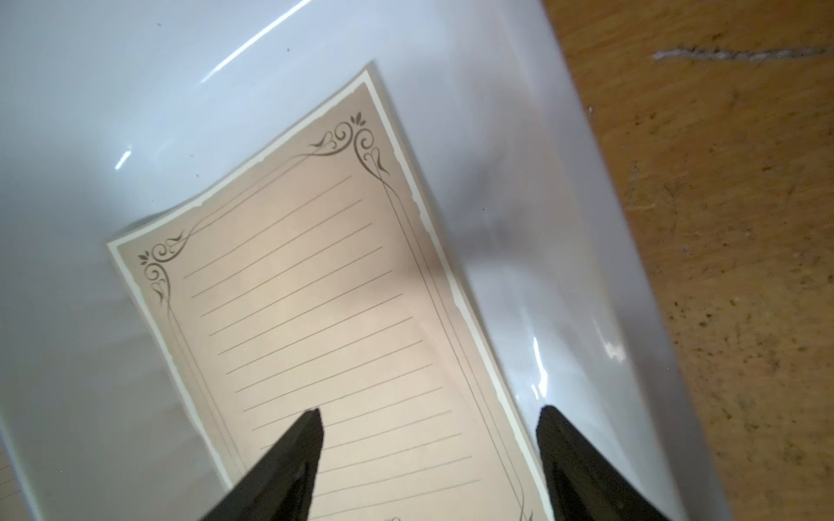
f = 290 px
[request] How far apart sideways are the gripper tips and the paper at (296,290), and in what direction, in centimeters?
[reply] 6.9 centimetres to the left
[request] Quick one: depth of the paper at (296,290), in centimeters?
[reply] around 15.7 centimetres
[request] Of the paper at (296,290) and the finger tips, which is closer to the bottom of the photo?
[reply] the finger tips
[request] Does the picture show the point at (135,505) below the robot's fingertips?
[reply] yes
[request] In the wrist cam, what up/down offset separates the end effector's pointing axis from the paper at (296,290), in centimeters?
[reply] 0.3 centimetres up
